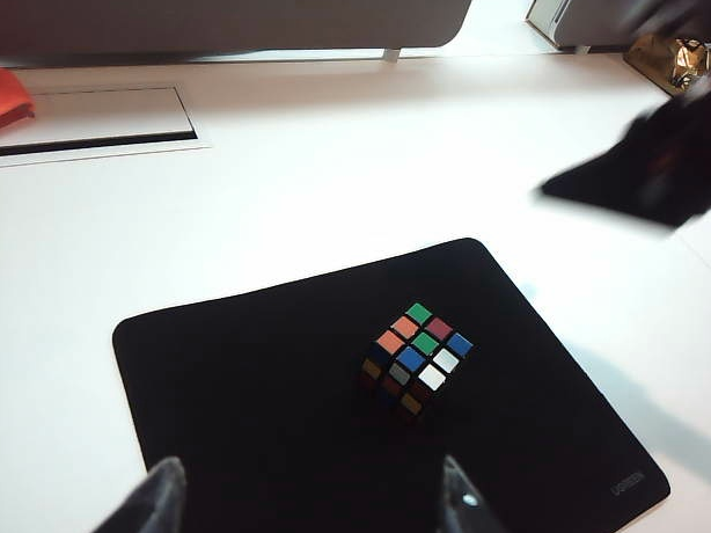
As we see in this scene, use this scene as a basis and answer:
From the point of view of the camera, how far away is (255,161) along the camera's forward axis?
565 mm

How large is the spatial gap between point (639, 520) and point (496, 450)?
12.0 cm

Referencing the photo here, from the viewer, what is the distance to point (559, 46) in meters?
0.961

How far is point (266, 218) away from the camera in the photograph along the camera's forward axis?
51.5 centimetres

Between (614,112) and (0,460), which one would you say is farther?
(614,112)

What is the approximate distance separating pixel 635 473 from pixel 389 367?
0.224m

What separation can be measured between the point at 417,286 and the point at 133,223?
0.264 meters

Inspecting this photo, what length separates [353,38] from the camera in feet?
2.330

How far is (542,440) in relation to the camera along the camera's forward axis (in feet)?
1.382

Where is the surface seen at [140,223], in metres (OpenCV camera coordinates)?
(-0.192, -0.039, 0.474)

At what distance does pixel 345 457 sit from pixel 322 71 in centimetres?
52.5

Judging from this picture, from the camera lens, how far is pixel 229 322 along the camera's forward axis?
427 mm

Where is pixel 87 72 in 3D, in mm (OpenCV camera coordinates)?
(-299, -217, 594)

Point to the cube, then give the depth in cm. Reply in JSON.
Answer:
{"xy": [411, 359], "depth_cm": 37.3}

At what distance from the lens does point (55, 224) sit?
452mm

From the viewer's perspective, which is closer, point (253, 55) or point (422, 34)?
point (253, 55)

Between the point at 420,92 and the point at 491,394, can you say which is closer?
the point at 491,394

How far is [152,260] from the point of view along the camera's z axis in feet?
1.482
